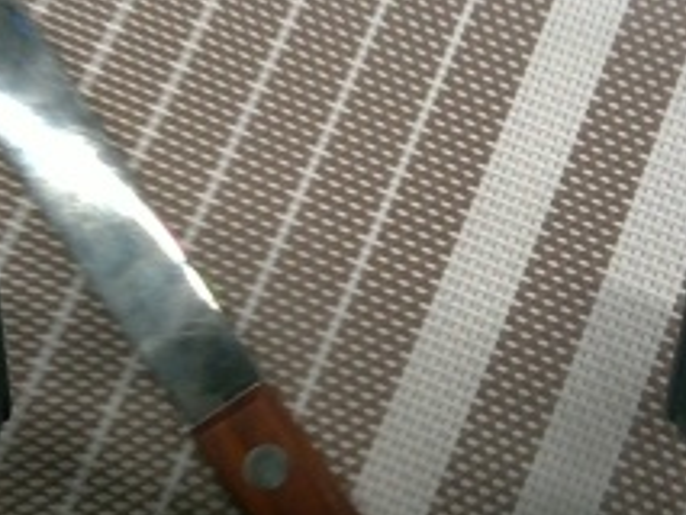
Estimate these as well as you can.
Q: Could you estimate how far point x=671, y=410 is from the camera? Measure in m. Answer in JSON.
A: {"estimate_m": 0.106}
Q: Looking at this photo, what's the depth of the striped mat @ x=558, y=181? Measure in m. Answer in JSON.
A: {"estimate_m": 0.112}
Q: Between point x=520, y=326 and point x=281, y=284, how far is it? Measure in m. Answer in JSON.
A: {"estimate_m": 0.036}
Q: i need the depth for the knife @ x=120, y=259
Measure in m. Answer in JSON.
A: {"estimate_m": 0.103}
